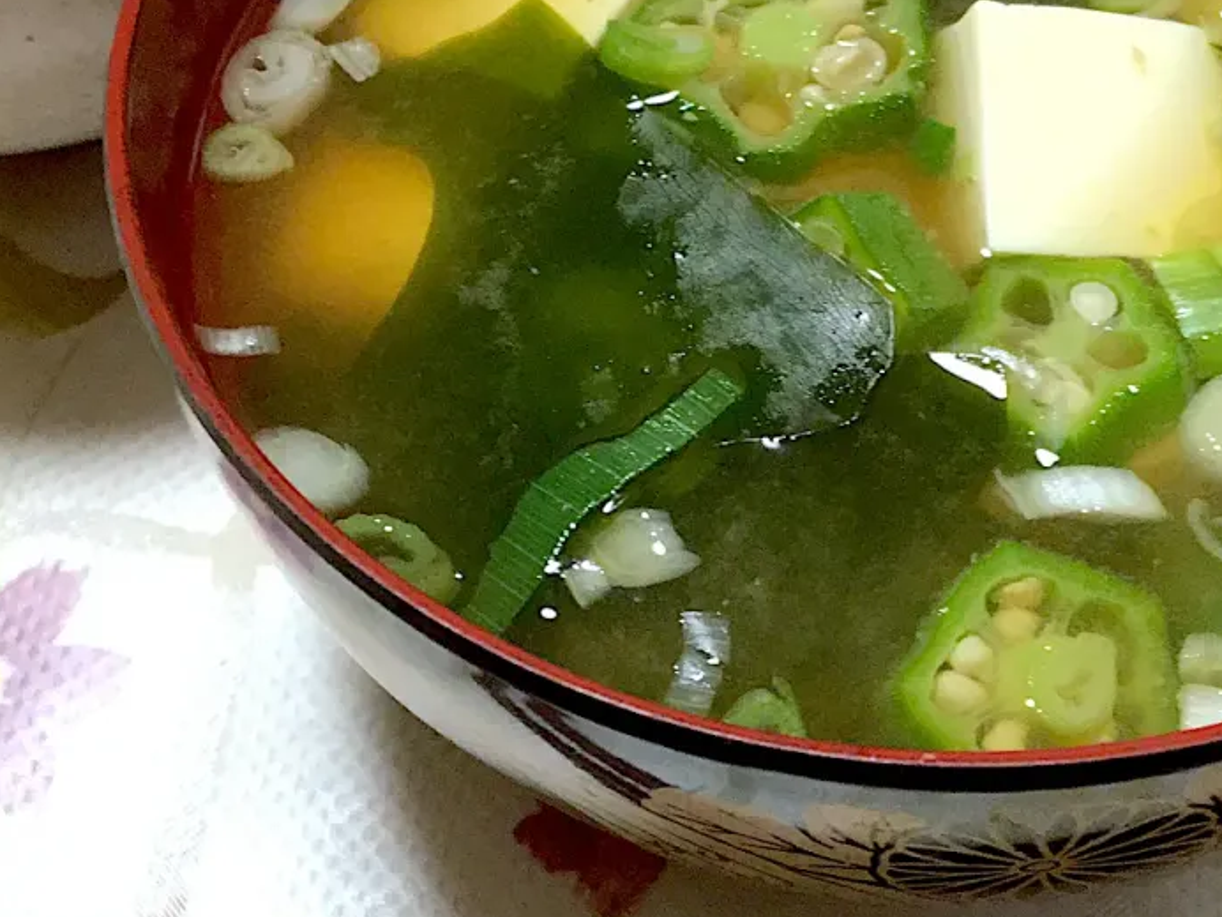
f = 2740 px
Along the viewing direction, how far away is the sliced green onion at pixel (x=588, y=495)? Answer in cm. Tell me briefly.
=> The sliced green onion at pixel (x=588, y=495) has a depth from the camera of 20 cm.
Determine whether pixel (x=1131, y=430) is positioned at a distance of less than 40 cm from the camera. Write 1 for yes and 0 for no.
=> 1
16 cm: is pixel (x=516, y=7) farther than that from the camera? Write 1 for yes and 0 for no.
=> 1
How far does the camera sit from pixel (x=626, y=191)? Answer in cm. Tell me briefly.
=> In this image, the depth of pixel (x=626, y=191) is roughly 21 cm.
